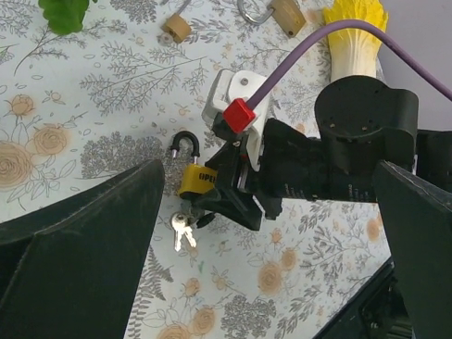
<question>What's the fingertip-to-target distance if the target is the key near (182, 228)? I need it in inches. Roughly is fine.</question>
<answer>11 in</answer>
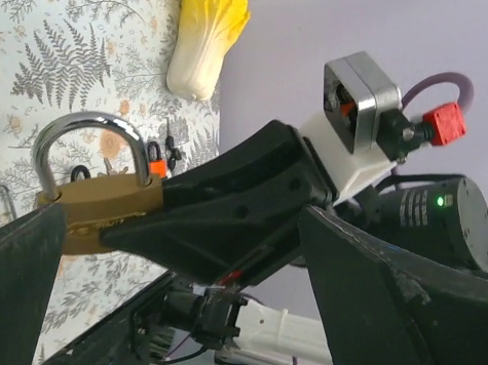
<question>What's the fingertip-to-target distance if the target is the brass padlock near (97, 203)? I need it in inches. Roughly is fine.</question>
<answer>3 in</answer>
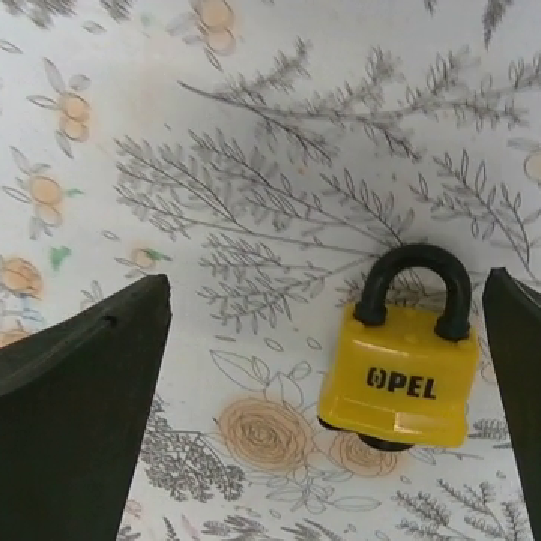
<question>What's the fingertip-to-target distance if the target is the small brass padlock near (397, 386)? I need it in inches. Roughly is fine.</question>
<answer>2 in</answer>
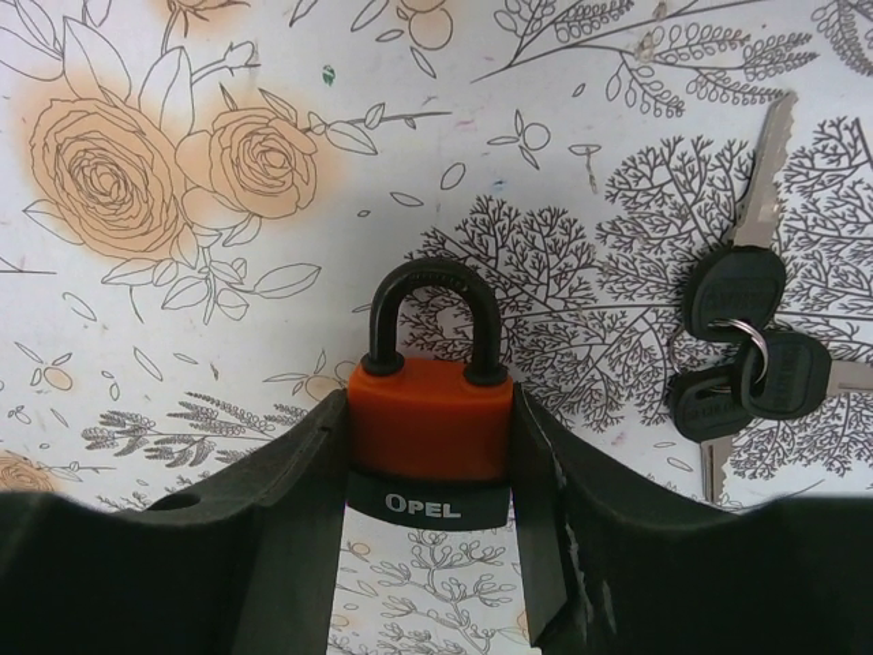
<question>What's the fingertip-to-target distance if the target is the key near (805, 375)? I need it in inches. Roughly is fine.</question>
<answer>4 in</answer>
